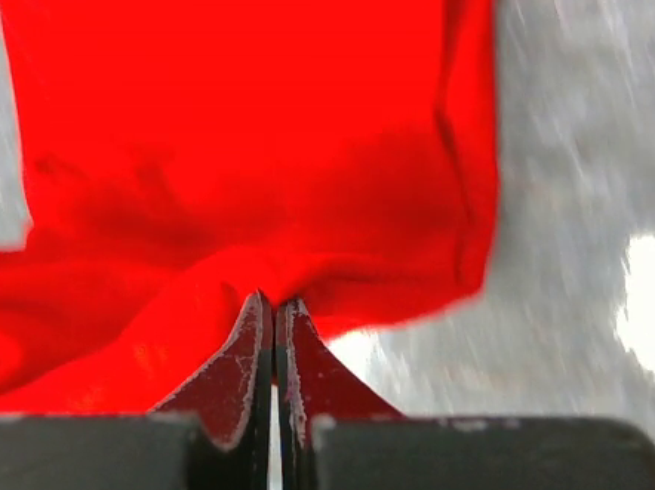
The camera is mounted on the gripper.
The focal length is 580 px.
Between the point at (x=266, y=221) and the point at (x=642, y=213), the one lying at greater depth is the point at (x=266, y=221).
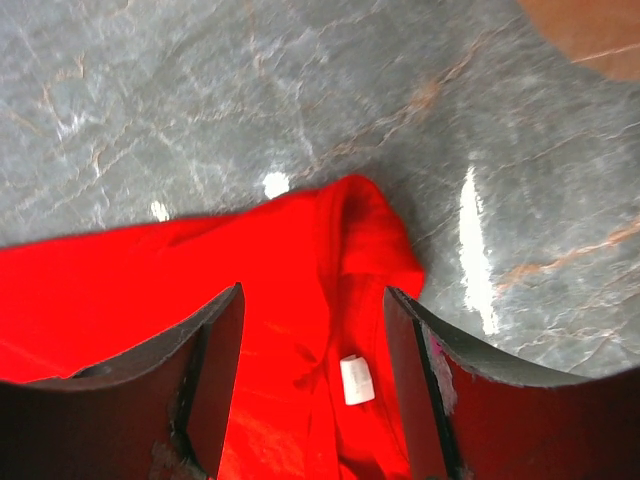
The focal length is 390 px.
Between the point at (x=534, y=225) and the point at (x=399, y=322), the one lying at greater depth is the point at (x=534, y=225).
